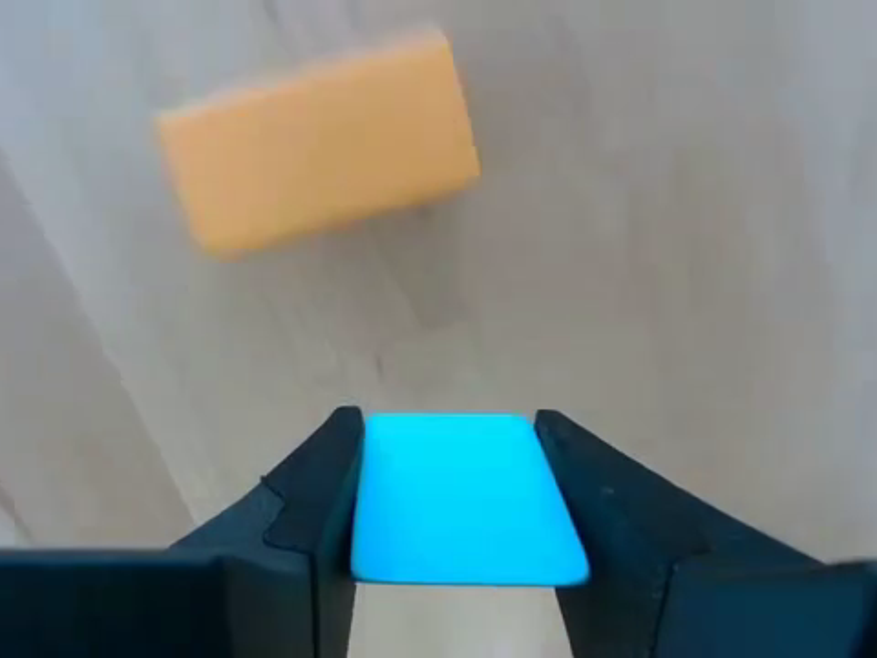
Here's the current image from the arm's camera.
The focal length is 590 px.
Query: Before I do anything, I need to know how wide the orange block at (318, 139) is. Reply in plain English.
Result: The width across the orange block at (318, 139) works out to 32 mm.
Query: In terms of distance to the camera, which is greater: the orange block at (318, 139) or the teal block at (448, 503)? Reply in plain English.
Result: In terms of distance to the camera, between the orange block at (318, 139) and the teal block at (448, 503) the larger belongs to the orange block.
Query: Measure longest side of the orange block at (318, 139). Reply in plain English.
Result: The longest visible dimension of the orange block at (318, 139) is 62 mm.
